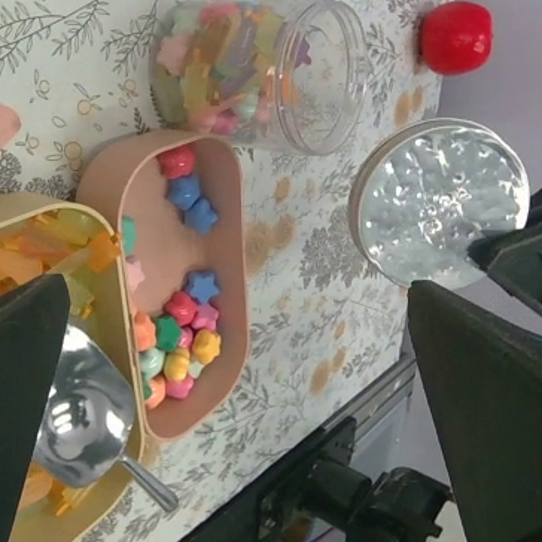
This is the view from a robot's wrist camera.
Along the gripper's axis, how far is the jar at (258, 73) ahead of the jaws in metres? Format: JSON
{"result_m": 0.171}
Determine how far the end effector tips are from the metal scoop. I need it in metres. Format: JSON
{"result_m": 0.175}
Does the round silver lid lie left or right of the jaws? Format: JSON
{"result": "right"}
